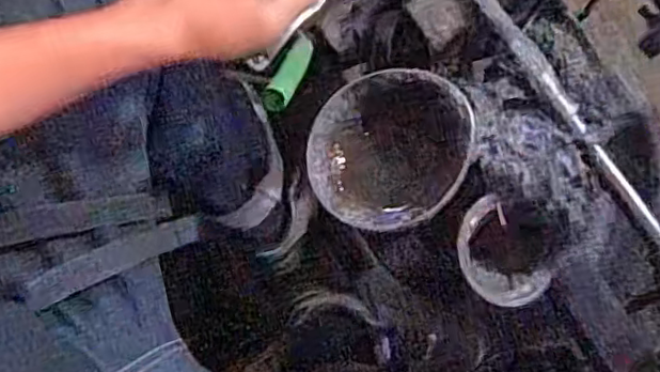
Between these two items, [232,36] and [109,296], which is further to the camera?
[109,296]

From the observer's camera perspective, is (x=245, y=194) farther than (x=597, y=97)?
Yes

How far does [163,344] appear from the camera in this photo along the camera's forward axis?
1.655 feet

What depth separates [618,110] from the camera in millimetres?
577

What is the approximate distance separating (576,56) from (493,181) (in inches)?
7.64

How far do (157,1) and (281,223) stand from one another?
1.434 ft

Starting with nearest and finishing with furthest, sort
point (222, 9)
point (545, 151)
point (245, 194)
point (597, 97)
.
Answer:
point (222, 9) < point (545, 151) < point (597, 97) < point (245, 194)

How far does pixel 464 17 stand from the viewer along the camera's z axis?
1.565 ft

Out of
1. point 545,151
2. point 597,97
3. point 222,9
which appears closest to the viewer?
point 222,9

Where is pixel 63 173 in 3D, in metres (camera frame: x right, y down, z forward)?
(-0.205, -0.009, 0.494)

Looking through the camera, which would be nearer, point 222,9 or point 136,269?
point 222,9

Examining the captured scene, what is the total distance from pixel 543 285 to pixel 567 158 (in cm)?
10.4

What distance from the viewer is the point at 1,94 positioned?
405 millimetres

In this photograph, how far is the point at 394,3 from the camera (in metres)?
0.558

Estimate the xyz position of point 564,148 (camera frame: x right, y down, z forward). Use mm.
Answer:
(166, -27, 456)

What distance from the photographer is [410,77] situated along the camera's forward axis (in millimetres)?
477

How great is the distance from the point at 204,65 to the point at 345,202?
229 millimetres

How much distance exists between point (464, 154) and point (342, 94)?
4.02 inches

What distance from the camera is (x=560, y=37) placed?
59.0 cm

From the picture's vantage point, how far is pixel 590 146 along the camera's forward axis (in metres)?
0.453

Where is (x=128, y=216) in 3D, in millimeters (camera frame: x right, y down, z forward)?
(-162, 24, 518)

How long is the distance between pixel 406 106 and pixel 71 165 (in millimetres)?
262

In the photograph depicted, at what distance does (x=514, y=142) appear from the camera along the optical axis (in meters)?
0.470
